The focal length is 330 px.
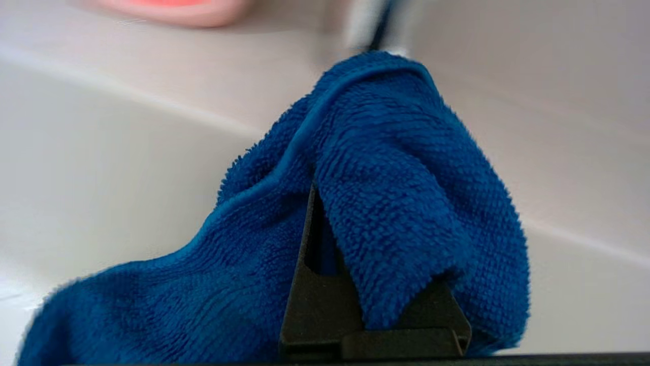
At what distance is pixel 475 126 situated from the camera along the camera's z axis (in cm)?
17.9
